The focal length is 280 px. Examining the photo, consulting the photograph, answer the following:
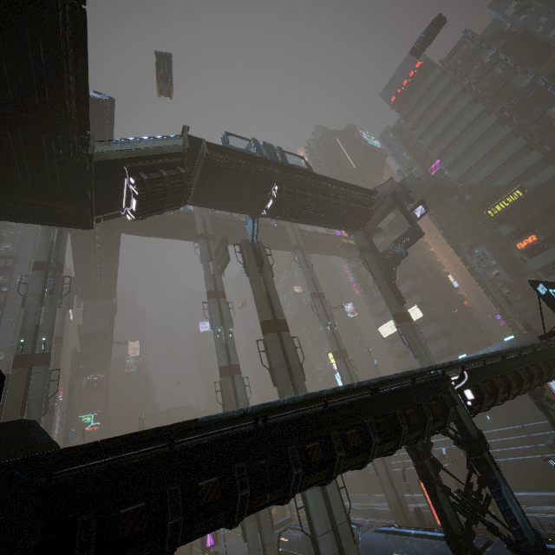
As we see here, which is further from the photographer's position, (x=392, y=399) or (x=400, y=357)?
(x=400, y=357)

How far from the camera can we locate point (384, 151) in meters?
74.3

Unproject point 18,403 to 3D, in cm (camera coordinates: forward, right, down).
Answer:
(1997, -1863, 908)

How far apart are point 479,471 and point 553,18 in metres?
59.7

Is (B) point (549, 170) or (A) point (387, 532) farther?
(B) point (549, 170)

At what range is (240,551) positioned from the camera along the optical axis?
42.4m

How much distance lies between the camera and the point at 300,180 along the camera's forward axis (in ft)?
78.4

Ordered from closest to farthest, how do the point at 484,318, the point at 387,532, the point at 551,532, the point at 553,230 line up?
the point at 387,532 < the point at 551,532 < the point at 553,230 < the point at 484,318

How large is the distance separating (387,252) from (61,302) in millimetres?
33334

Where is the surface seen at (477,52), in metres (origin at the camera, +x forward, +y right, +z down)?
(44.41, 31.99, -36.01)

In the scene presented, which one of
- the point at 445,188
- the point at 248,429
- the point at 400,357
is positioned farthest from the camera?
the point at 400,357

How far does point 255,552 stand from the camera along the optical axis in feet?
70.0

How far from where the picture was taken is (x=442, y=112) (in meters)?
47.9

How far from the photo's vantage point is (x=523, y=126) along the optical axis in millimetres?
39469

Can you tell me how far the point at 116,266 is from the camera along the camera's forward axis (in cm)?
4534

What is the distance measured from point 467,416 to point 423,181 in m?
39.5

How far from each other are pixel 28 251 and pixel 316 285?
46401mm

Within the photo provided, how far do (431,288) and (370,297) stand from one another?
12007 mm

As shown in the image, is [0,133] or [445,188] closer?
[0,133]

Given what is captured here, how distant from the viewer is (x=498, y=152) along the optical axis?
40.9 m

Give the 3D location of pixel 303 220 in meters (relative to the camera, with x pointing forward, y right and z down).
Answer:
(26.09, 2.49, -5.34)

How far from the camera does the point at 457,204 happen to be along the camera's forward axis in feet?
157

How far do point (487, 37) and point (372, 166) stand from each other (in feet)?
98.8
